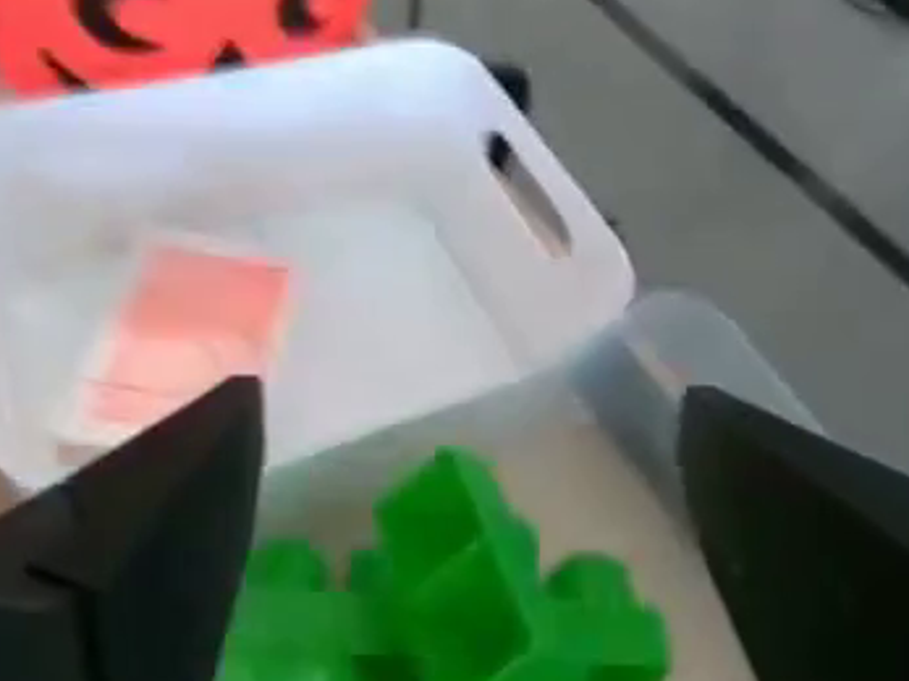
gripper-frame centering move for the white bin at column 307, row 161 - 0.046 m to the left, 0.024 m down
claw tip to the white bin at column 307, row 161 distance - 0.246 m
